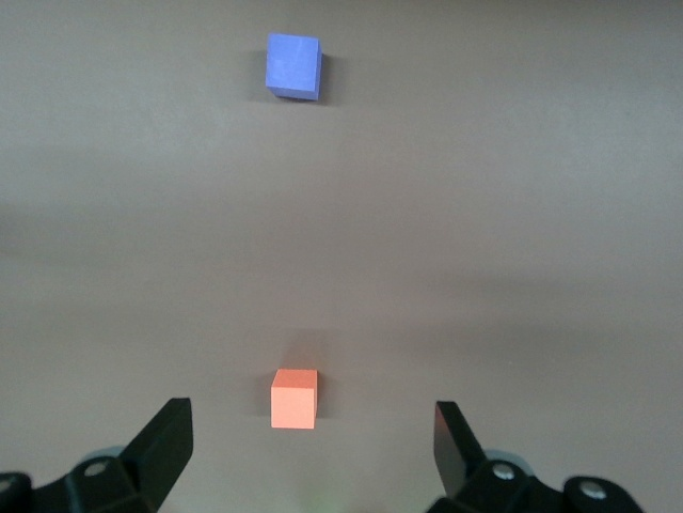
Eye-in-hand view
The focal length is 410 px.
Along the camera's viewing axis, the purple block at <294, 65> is 49 cm out.
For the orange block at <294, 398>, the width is 7 cm.
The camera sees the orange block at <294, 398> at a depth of 58 cm.
